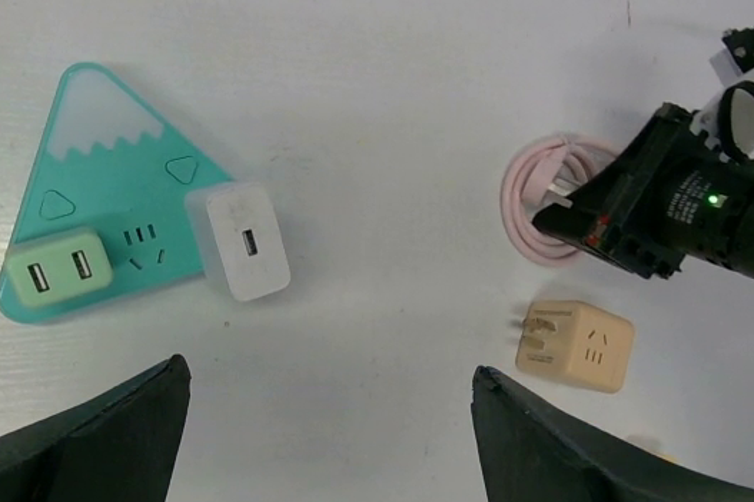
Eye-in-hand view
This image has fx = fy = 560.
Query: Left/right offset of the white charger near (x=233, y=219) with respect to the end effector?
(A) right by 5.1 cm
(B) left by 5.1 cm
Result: B
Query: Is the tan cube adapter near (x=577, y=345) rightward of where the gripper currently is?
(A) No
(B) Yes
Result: B
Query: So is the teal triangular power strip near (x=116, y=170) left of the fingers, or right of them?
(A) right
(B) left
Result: B
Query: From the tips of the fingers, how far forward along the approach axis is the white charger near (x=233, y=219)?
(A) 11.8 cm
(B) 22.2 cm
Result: A
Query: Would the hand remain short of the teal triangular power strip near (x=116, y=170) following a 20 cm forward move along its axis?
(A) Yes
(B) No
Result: B
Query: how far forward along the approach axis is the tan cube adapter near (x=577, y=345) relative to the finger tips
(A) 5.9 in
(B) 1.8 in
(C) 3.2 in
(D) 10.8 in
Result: A
